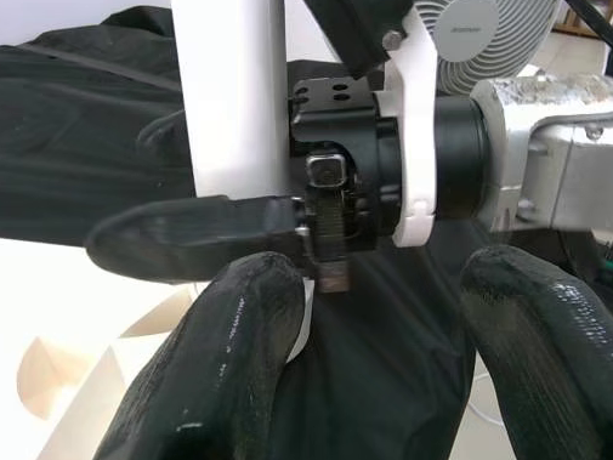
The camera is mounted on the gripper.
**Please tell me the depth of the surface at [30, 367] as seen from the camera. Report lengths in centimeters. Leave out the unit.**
19.7

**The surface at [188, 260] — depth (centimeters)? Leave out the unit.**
16.6

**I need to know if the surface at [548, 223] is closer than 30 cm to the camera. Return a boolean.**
True

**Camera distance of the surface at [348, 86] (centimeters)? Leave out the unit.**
17.8

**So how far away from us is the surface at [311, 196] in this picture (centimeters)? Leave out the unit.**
16.1

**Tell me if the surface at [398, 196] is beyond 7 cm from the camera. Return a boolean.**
True

